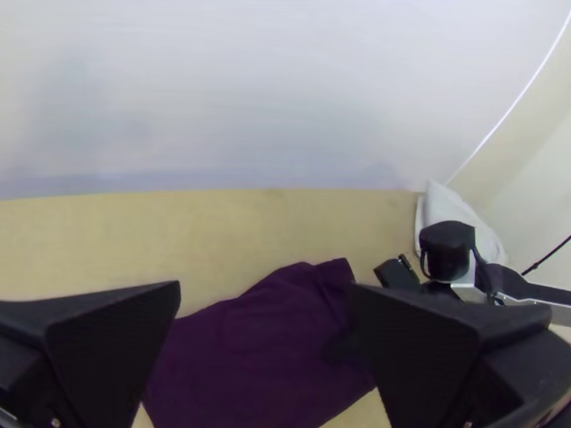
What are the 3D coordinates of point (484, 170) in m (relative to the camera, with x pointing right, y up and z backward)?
(0.997, 0.215, -1.114)

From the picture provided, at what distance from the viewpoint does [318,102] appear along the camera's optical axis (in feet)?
1.75

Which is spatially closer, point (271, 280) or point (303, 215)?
point (271, 280)

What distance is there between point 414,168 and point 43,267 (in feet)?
3.34

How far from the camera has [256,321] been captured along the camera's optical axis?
0.33 metres

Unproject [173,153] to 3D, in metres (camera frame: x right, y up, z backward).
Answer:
(-0.219, 0.120, -0.508)

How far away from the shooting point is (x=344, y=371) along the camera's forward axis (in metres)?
0.34

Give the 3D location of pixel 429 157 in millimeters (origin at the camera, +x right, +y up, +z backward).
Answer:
(501, 193, -862)

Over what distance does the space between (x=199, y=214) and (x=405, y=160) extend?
68.5 centimetres

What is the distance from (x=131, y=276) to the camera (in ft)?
1.03

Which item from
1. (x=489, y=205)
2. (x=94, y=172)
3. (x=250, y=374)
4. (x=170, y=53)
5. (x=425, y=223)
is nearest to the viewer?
(x=250, y=374)

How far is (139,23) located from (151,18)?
19 millimetres

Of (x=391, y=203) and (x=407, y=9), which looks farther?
(x=391, y=203)

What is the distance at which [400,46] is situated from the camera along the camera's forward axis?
1.518 ft

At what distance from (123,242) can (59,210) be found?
0.12 meters

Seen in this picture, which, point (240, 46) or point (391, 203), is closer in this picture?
point (240, 46)

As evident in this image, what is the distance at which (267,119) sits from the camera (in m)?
0.53

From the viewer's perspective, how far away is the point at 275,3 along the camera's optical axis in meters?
0.34

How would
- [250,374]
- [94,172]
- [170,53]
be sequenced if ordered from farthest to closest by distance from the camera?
[94,172], [170,53], [250,374]

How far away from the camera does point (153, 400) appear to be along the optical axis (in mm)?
225

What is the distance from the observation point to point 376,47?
0.45m

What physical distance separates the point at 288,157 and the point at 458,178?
88.8 centimetres

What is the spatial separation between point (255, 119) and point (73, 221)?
37.5 centimetres
